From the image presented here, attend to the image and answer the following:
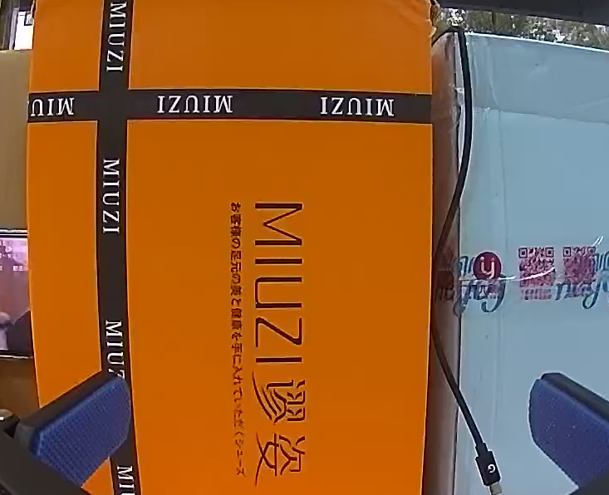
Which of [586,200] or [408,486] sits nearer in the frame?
[408,486]

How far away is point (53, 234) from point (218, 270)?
8.6cm

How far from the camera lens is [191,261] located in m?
0.302

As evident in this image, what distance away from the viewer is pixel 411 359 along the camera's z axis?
320mm

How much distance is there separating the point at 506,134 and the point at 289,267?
0.148 m

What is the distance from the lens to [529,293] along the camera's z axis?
0.343m

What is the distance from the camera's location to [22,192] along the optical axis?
0.358 metres

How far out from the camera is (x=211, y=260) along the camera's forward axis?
0.995 ft

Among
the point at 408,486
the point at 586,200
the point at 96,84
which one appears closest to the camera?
the point at 96,84

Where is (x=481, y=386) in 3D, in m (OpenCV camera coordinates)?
(0.100, 0.080, 0.339)

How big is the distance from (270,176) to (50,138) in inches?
4.45

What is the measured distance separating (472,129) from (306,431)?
18.8 centimetres

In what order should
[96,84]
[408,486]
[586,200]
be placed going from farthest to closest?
[586,200] → [408,486] → [96,84]

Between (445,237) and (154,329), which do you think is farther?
(445,237)

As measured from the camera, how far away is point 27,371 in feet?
1.172

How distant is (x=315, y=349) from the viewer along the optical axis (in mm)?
312

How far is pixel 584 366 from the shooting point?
0.349 meters

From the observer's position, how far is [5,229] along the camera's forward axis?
0.346m

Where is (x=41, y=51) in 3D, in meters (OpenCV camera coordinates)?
(-0.134, -0.098, 0.286)

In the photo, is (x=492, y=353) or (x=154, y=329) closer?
(x=154, y=329)

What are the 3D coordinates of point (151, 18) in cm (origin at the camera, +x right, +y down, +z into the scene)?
(-7.7, -11.4, 29.1)

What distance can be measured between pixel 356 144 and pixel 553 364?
0.177 metres

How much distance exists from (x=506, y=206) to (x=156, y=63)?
0.206 meters
